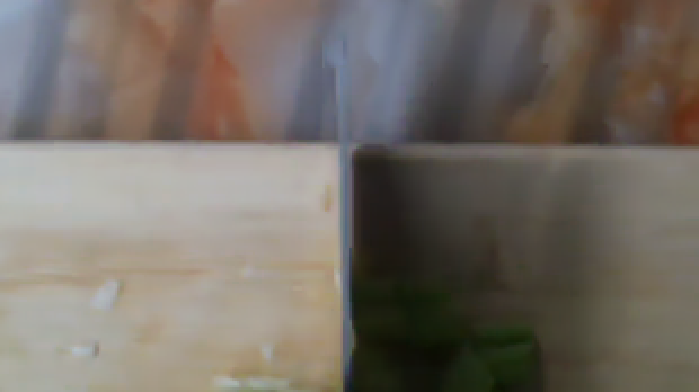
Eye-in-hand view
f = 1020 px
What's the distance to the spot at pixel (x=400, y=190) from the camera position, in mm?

278 mm

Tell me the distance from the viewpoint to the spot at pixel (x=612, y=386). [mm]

278 mm

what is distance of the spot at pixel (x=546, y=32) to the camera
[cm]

28.7 cm

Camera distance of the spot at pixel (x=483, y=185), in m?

0.277 m

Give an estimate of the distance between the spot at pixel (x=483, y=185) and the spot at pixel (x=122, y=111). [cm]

10.8 cm

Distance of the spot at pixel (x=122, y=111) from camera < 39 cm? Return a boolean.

true

